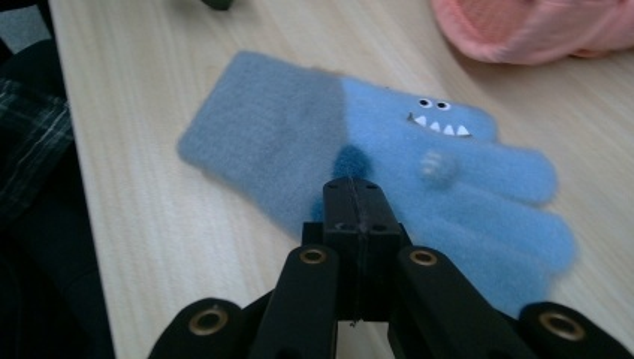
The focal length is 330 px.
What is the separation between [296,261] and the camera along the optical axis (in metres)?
0.068

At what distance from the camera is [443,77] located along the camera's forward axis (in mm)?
136

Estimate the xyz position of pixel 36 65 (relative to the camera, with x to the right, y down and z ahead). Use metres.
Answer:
(-0.216, -0.088, 0.250)

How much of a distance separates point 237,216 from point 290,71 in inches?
2.56

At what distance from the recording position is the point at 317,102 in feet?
0.419

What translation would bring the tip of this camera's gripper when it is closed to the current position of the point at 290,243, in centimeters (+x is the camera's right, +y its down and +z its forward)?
(-1.8, 1.6, 0.4)

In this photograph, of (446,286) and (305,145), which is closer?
(446,286)

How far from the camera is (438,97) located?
0.132 meters

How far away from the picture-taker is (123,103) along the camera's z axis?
0.151 meters

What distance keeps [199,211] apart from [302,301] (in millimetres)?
82

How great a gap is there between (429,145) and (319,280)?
0.069 meters

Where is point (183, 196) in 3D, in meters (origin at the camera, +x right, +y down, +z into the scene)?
(-0.053, 0.007, 0.129)

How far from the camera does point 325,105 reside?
12.6cm

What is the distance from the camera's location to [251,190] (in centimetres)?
12.4

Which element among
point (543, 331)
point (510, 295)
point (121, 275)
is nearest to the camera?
point (543, 331)

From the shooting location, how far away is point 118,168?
0.138 metres

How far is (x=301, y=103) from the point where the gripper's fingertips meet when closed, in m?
0.044

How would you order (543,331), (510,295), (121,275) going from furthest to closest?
(121,275), (510,295), (543,331)

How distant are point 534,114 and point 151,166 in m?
0.155

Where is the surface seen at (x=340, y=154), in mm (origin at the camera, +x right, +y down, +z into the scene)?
(7, -8, 102)

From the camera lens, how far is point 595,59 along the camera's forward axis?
131mm

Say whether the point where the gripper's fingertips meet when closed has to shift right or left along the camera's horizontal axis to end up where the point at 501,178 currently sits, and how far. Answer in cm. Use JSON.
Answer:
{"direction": "right", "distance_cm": 5.5}

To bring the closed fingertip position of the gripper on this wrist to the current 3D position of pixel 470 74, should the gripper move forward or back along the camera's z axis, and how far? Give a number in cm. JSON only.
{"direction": "forward", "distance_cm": 2.2}

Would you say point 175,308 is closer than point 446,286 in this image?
No

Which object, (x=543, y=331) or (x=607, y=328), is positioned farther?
(x=607, y=328)

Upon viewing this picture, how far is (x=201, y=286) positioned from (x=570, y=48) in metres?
0.151

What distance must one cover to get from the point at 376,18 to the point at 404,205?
0.095 meters
